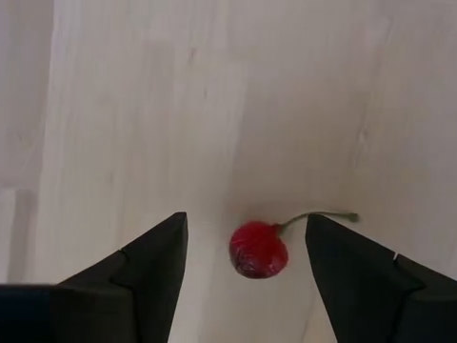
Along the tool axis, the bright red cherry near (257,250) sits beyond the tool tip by 1.3 cm.
